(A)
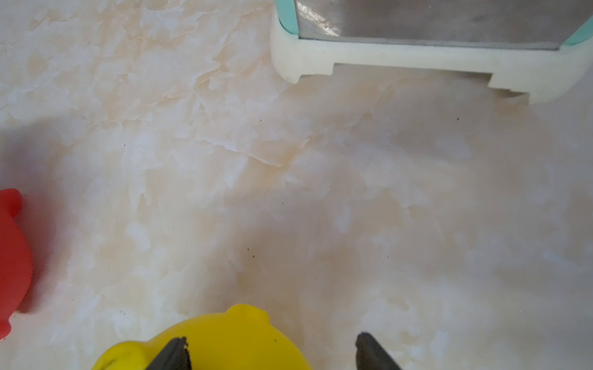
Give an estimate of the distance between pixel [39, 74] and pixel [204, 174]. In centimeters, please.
~21.2 cm
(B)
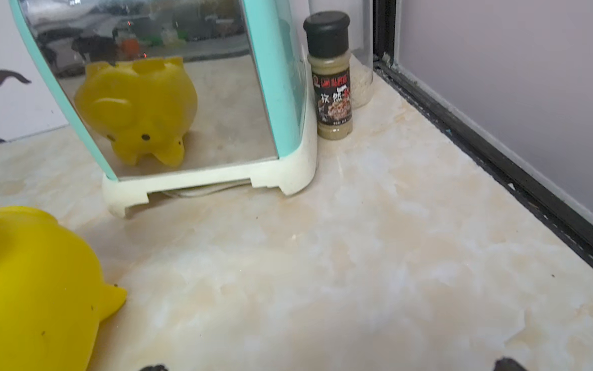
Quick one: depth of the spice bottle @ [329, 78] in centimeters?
~31.6 cm
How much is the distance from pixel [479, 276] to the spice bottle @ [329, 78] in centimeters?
~20.2 cm
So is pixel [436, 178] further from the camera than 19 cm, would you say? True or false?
true
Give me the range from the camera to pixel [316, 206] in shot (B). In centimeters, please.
~28.9 cm
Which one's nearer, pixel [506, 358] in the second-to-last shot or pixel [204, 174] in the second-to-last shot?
pixel [506, 358] in the second-to-last shot
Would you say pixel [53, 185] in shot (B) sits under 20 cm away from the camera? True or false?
false
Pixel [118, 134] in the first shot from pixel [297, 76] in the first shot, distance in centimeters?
~15.9 cm
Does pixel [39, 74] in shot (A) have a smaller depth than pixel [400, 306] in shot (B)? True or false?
false
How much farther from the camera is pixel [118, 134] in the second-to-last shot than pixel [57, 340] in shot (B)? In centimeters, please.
4.4 cm
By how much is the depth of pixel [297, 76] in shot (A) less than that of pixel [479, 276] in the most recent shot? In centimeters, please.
2.9 cm
